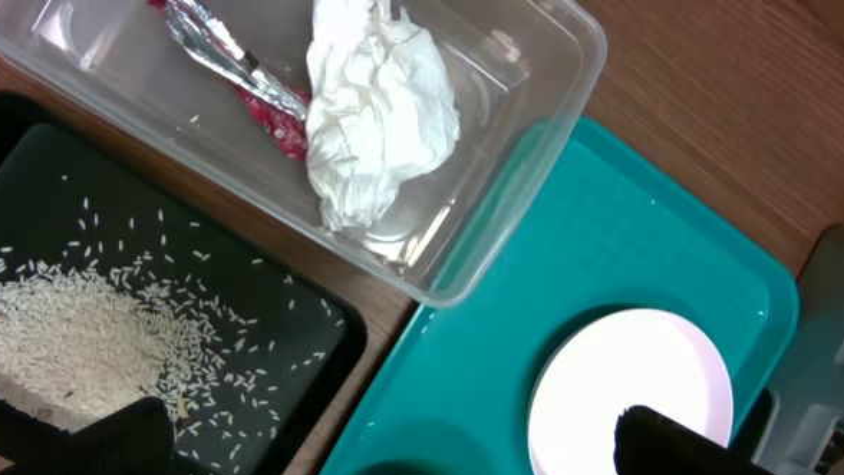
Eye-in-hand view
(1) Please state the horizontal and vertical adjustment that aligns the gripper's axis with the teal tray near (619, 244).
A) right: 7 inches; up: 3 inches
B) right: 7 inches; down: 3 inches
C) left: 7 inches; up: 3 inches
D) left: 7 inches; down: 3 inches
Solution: B)
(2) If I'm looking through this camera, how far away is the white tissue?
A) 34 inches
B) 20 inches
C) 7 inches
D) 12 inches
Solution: D)
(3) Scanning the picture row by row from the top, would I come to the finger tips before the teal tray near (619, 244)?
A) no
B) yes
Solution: A)
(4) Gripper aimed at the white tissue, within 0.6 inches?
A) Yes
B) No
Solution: B)
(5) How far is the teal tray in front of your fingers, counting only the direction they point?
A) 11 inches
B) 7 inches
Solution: A)
